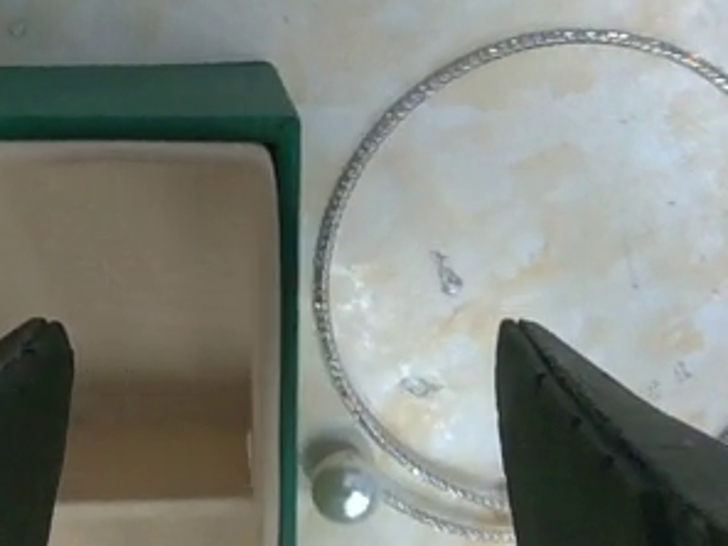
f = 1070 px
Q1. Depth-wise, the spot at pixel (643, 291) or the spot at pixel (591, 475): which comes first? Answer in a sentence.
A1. The closer one is the spot at pixel (591, 475).

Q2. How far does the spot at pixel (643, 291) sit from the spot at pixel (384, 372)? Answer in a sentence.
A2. The distance is about 57 millimetres.

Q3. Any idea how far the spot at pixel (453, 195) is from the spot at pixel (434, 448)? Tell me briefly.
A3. ~57 millimetres

